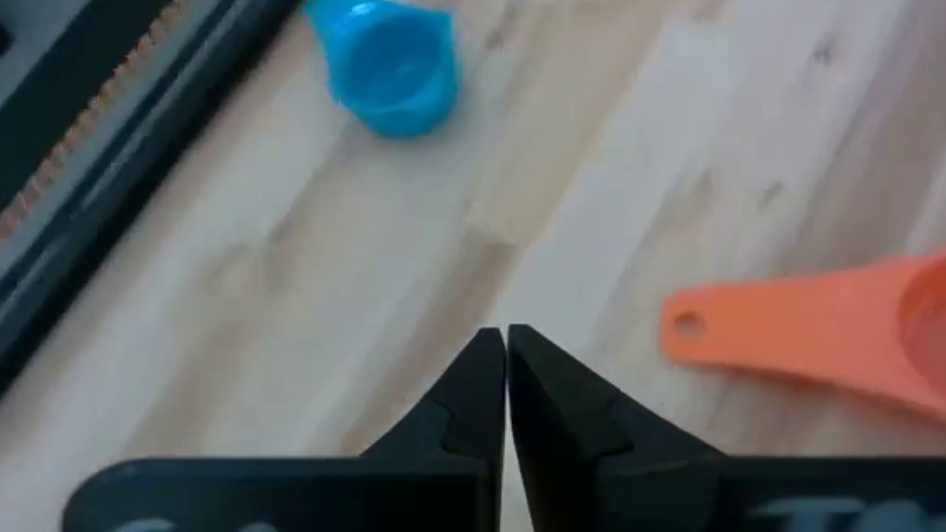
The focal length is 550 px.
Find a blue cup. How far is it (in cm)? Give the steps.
Position in the image: (384, 37)
Opposite edges: (329, 74), (452, 35)
Size in pixels = √((452 − 329)² + (74 − 35)²) = 129 px
Actual size ≈ 6.8 cm
Depth = focal length × actual size ÷ size in pixels = 550 × 6.8 ÷ 129 = 29.0 cm
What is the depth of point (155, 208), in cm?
33.1
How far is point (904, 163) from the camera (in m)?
0.217
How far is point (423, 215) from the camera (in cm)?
27.5
